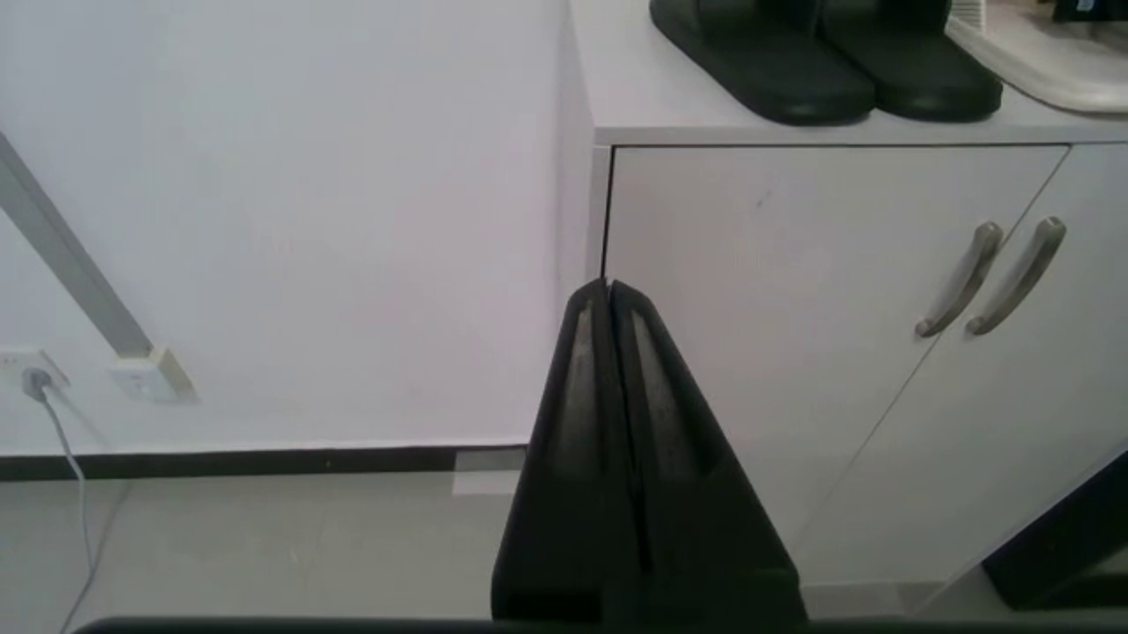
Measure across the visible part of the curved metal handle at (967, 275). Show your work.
Physical size ≈ 8.0 cm
Edges: (929, 337), (998, 226)
Size in the image = √((998 − 929)² + (337 − 226)²) = 131 px
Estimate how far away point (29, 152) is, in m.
0.52
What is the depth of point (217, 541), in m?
0.82
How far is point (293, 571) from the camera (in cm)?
79.7
